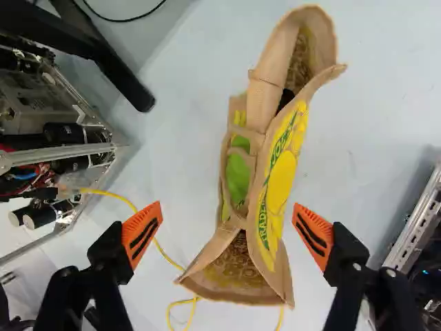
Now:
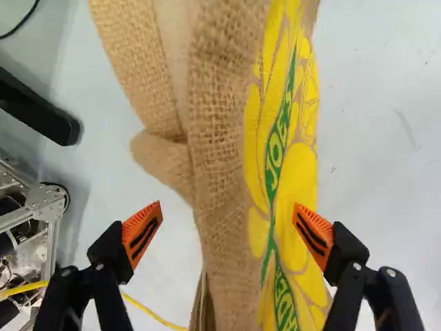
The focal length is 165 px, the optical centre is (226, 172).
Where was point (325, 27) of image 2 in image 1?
[321, 94]
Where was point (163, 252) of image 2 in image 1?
[179, 203]
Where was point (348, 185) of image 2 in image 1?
[310, 187]
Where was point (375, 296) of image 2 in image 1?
on the gripper
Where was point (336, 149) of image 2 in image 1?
[309, 163]
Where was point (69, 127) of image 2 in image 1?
[149, 99]
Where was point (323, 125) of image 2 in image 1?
[306, 147]
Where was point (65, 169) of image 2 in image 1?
[129, 126]
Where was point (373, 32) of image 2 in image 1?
[346, 105]
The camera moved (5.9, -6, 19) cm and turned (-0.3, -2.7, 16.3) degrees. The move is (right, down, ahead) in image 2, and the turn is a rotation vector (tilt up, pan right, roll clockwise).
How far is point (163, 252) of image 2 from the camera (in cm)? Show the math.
Match in image 1: (179, 203)
Lens distortion: small
With the camera's turn undone = (179, 203) rotated by (0.3, 2.7, -16.3) degrees = (198, 212)
Shift in y = 212 - 252 = -40 px
Pixels from centre = 212 - 172 = 40 px
Depth = (focal length · move down - pixels from centre · move ahead) / shift = (165 · (-6) - 40 · 19) / (-40) = (-990 - 760) / (-40) = -1750 / (-40) = 43.8 cm
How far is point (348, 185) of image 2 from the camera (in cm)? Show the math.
Match in image 1: (310, 187)
Lens distortion: small
With the camera's turn undone = (310, 187) rotated by (0.3, 2.7, -16.3) degrees = (321, 161)
Shift in x = 321 - 348 = -27 px
Pixels from centre = 321 - 226 = 95 px
Depth = (focal length · move right - pixels from centre · move ahead) / shift = (165 · 5.9 - 95 · 19) / (-27) = (973.5 - 1805) / (-27) = -831.5 / (-27) = 30.8 cm
